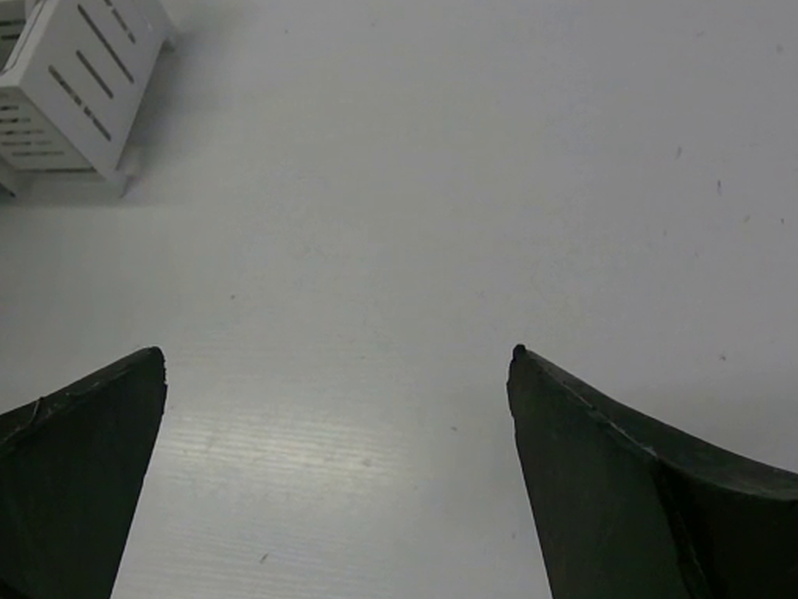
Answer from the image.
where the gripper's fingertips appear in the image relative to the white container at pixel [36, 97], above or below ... below
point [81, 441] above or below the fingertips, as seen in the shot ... below
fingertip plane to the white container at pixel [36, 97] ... 28.2 centimeters
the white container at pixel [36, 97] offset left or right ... left 21.5 centimeters
